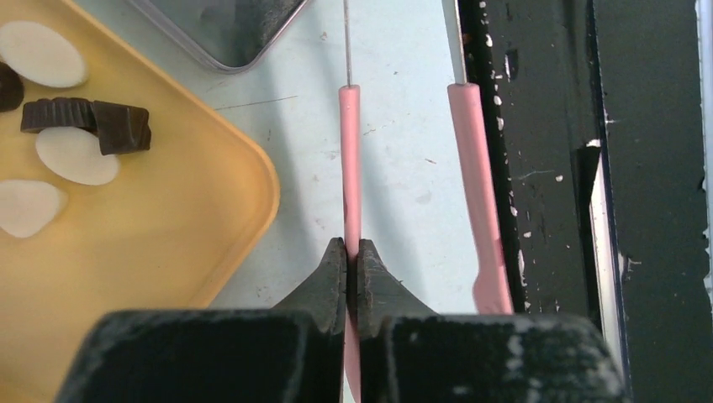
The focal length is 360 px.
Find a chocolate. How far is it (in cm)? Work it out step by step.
Position in the image: (60, 112)
Opposite edges: (58, 97), (58, 126)
Span in the image = 126 − 97 = 29 px
Actual span ≈ 1.5 cm
Distance from the camera = focal length × actual span / span in the image = 360 × 1.5 / 29 = 18.6 cm
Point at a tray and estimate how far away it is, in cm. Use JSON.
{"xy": [145, 247], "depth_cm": 21.3}
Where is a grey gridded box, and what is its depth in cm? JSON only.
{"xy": [226, 31], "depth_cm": 19.6}
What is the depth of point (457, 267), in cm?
22.7
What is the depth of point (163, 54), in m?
0.198
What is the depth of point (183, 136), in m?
0.203
